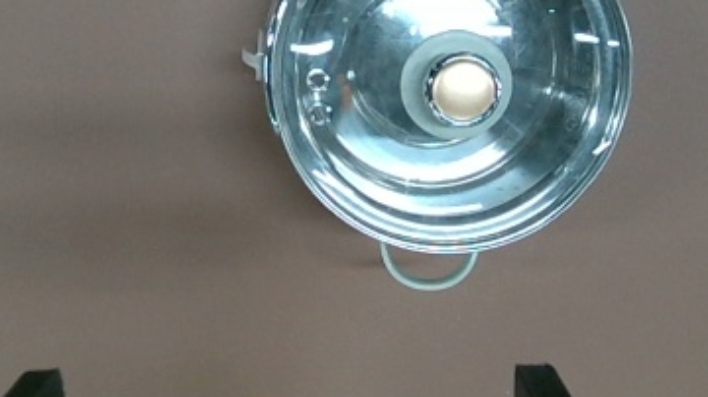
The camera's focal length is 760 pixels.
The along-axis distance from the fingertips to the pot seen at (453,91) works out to 12 inches.
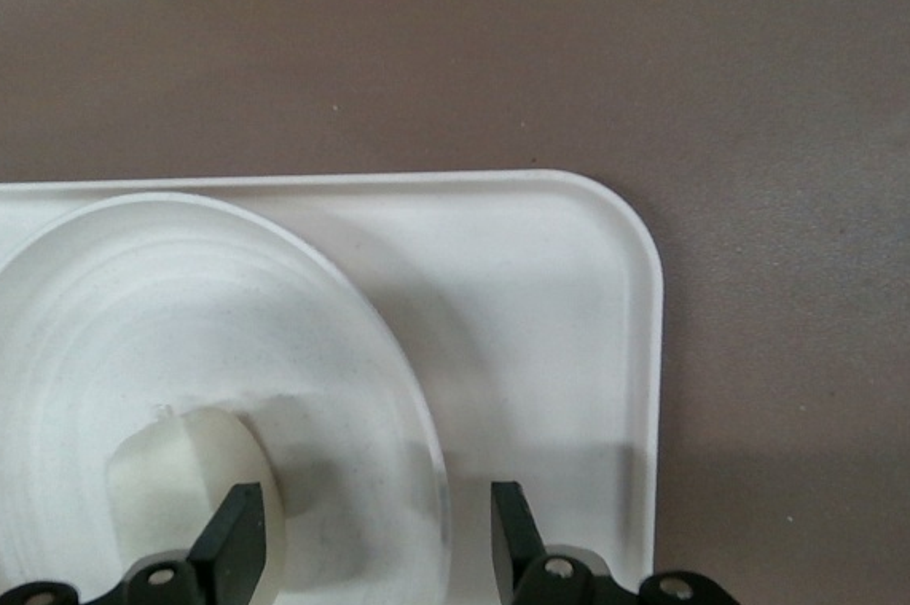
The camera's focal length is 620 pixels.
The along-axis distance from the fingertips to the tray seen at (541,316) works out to 1 inch.
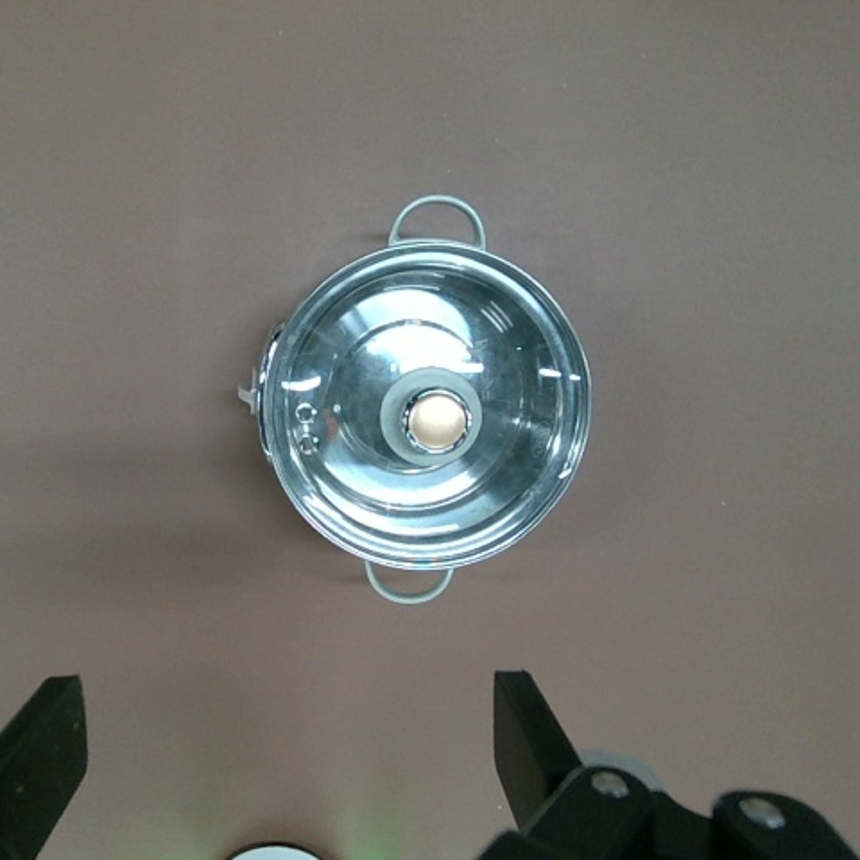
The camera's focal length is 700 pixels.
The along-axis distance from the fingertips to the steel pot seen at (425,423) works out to 12 inches.
